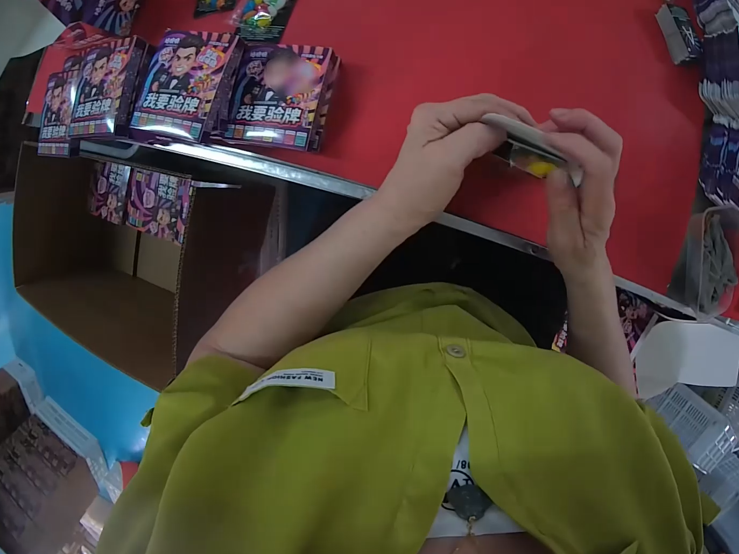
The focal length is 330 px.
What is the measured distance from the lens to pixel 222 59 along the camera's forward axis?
0.685 ft

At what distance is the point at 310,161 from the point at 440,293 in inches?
7.23

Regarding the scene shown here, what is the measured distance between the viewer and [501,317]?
0.331m

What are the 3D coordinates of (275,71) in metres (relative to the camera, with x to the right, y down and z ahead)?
(-0.088, -0.178, 0.243)

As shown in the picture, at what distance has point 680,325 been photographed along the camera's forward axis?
600mm

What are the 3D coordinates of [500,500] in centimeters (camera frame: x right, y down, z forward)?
(6.8, 12.7, 14.4)

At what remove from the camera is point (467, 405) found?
174 millimetres

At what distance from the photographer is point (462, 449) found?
0.166 meters

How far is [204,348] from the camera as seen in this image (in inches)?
10.43

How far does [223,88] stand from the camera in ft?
0.744

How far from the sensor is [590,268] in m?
0.212

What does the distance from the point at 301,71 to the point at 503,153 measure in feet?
0.597

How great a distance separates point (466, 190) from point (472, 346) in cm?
19.9

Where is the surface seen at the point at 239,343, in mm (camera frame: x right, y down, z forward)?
(-108, 56, 257)

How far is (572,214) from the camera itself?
0.184m
